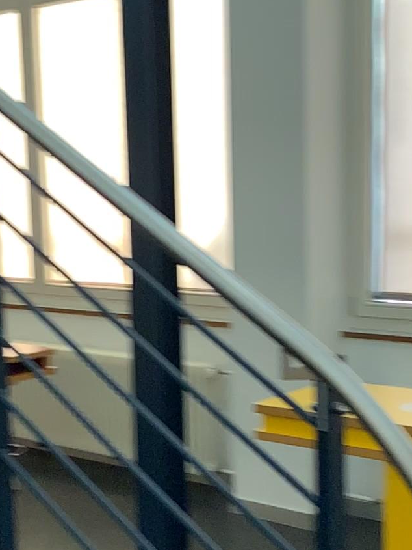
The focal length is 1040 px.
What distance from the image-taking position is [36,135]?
6.39ft

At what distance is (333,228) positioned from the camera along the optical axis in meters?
4.86

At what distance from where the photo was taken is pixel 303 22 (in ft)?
15.2

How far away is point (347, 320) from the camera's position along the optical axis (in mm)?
4911

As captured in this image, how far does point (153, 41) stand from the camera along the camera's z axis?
4.12 metres

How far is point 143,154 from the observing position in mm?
4138
